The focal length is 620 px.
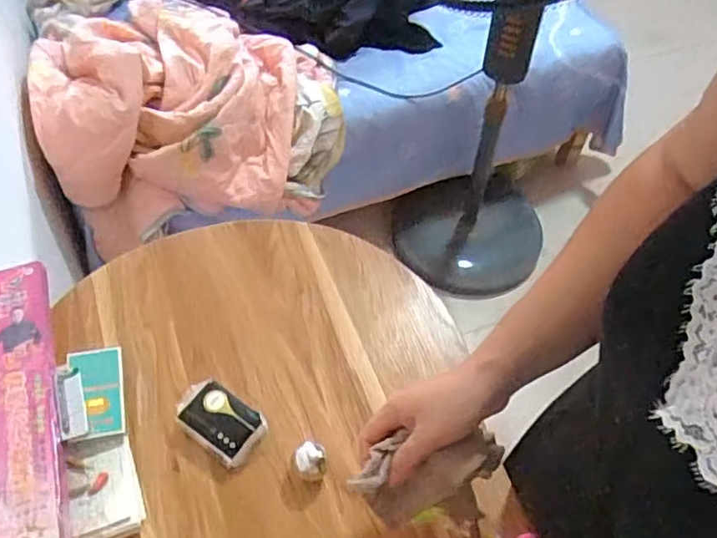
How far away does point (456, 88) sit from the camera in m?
1.363

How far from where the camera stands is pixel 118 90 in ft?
3.540

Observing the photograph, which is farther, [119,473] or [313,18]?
[313,18]

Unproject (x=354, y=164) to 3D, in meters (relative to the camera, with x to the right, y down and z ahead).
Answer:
(-0.010, -0.240, 1.437)

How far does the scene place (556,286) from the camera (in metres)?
0.477

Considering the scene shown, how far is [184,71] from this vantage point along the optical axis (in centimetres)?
112.2

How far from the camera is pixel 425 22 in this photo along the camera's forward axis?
1.498 meters

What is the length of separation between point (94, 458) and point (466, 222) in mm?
1228

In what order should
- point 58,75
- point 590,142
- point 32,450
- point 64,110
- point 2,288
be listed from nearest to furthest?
point 32,450 < point 2,288 < point 64,110 < point 58,75 < point 590,142

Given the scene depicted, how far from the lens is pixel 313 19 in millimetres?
1426

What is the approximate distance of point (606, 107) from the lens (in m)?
1.632

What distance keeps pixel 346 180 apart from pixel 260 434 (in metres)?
0.932

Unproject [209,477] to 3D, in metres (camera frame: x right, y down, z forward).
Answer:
(-0.144, 0.201, 0.597)

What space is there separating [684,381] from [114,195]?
1.084 metres

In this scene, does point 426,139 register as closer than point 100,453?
No

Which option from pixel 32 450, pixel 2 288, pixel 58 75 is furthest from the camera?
pixel 58 75

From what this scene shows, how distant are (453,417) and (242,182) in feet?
2.659

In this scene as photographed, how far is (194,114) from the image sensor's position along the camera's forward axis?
3.596ft

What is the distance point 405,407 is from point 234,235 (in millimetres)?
359

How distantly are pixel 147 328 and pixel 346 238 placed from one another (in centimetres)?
25.7

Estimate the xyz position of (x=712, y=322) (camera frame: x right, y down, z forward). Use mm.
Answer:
(142, 22, 255)

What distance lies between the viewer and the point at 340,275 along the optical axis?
28.79 inches

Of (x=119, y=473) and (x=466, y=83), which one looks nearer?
(x=119, y=473)
